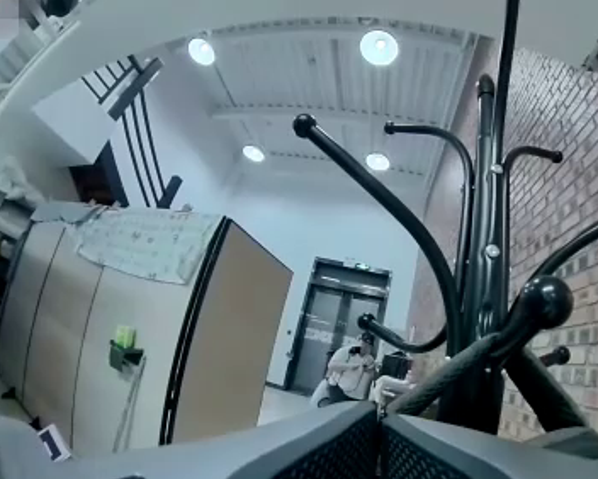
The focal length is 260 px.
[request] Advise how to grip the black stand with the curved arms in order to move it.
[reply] Hold its central pole, keeping it upright.
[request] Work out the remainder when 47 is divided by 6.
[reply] 5
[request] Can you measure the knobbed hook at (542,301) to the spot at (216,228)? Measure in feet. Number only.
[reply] 4.6
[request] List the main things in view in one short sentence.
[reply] A black coat stand, a beige partition with a cloth over it, a seated person, a doorway, ceiling lights and a brick wall.
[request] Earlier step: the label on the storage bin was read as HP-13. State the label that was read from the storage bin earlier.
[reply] HP-13
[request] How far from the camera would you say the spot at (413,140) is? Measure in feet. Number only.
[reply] 15.9
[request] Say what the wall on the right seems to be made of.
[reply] Brick
